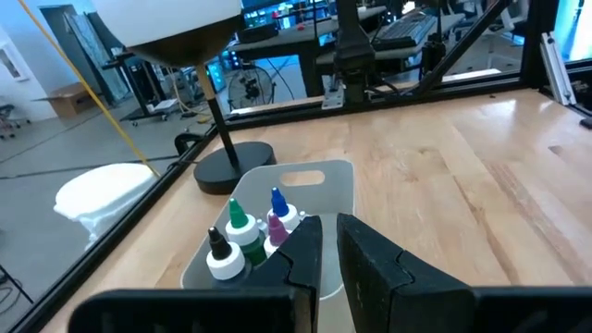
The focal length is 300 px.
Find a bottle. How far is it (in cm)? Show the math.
Position in the image: (228, 266)
Edge pixels: (206, 261), (241, 251)
Size in pixels = √((241 − 206)² + (261 − 251)²) = 36 px
Actual size ≈ 2.9 cm
Depth = focal length × actual size ÷ size in pixels = 300 × 2.9 ÷ 36 = 24.2 cm
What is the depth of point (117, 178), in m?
1.284
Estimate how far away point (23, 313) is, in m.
0.340
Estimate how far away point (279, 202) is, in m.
0.258
